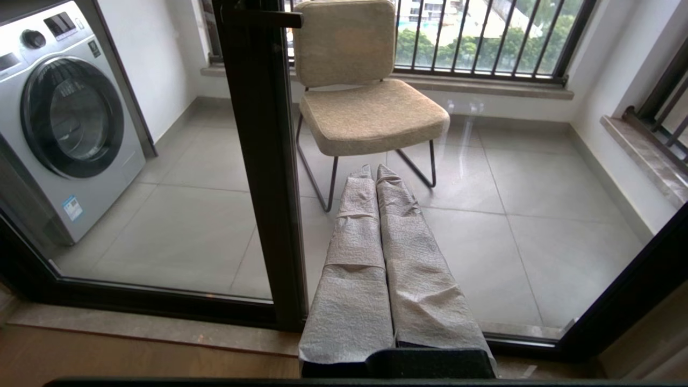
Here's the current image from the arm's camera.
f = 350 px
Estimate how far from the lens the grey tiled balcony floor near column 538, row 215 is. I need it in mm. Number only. 1705
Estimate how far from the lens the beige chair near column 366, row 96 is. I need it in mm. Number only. 1774
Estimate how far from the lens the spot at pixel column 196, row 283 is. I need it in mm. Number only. 1433
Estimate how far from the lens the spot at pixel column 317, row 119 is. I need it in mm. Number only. 1565
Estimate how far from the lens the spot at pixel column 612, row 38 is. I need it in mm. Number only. 1877
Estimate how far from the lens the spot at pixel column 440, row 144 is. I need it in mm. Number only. 2097
